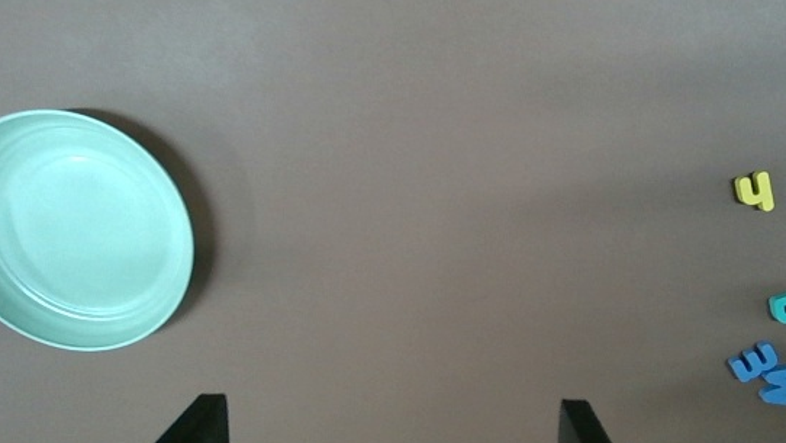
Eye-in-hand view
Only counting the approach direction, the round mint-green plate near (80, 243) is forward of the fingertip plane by 30.2 centimetres.
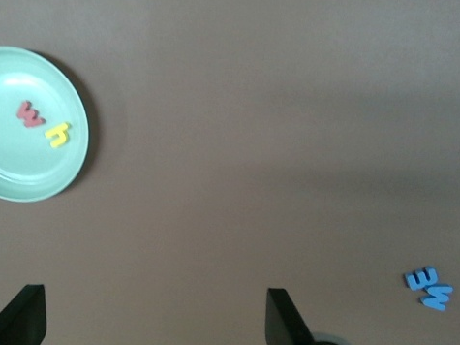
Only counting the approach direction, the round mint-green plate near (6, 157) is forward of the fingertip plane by 35.2 centimetres.
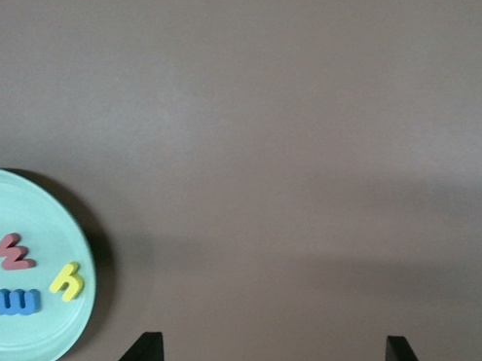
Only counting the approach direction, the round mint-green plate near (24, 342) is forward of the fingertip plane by 19.3 centimetres.
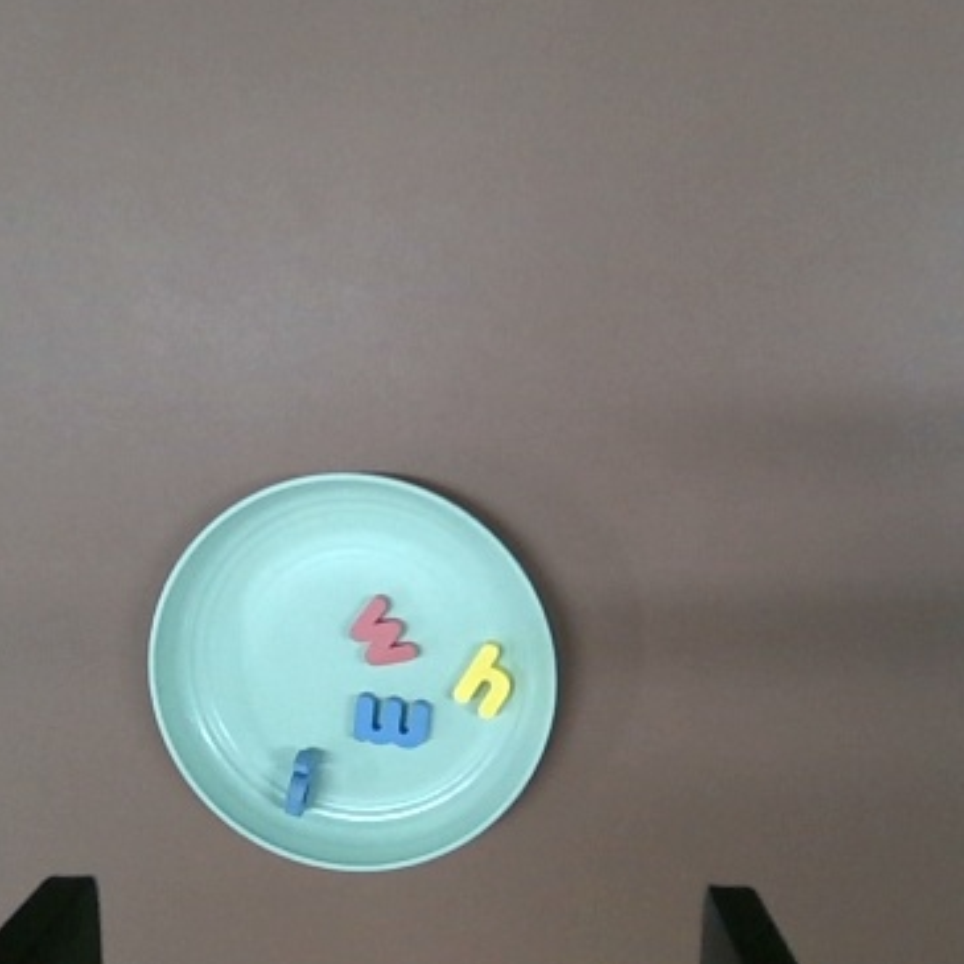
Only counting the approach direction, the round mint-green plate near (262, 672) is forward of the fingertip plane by 35.4 centimetres.
